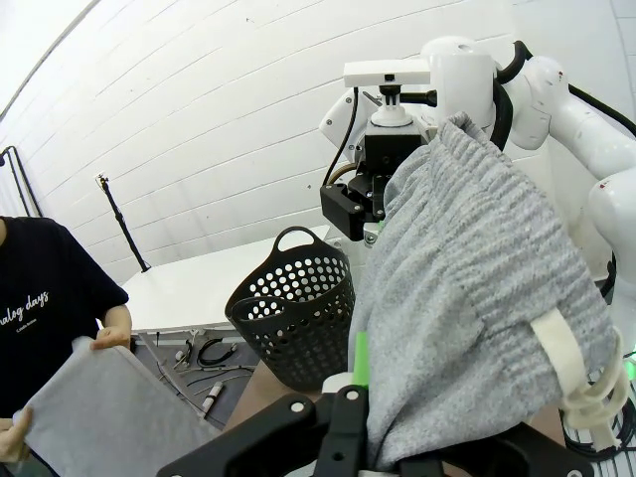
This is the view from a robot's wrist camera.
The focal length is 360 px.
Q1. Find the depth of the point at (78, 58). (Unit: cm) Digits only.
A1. 162.1

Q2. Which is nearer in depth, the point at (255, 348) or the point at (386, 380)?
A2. point at (386, 380)

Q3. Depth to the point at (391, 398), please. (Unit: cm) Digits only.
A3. 8.3

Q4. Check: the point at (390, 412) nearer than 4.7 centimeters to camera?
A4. No

